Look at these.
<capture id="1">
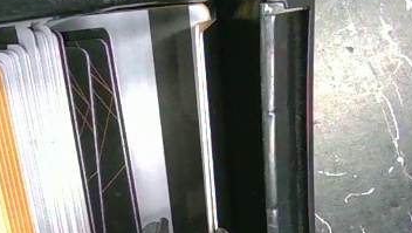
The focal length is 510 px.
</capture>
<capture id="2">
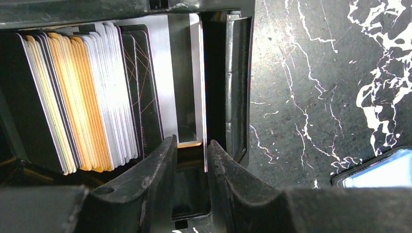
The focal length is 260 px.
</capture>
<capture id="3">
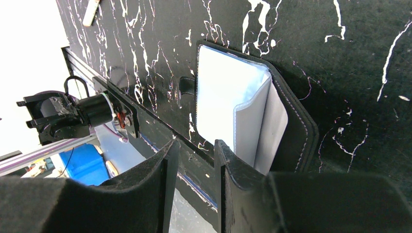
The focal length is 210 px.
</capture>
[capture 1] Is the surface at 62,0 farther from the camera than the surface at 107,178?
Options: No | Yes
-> No
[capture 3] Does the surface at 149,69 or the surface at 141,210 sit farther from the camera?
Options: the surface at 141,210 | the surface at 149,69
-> the surface at 149,69
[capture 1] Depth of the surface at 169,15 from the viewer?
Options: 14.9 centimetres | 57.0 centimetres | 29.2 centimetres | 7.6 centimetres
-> 14.9 centimetres
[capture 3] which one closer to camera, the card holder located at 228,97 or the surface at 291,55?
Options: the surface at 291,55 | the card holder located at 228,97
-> the surface at 291,55
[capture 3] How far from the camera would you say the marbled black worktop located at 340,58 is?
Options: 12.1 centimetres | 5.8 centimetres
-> 12.1 centimetres
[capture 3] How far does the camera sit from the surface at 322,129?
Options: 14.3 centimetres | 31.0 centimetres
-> 14.3 centimetres
